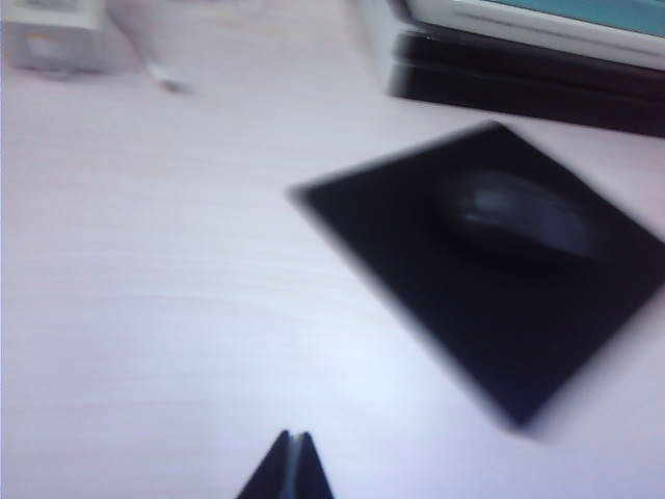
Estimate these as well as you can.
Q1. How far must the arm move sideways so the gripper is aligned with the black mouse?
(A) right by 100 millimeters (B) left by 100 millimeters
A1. A

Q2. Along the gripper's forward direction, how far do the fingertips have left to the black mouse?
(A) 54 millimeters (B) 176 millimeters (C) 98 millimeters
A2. B

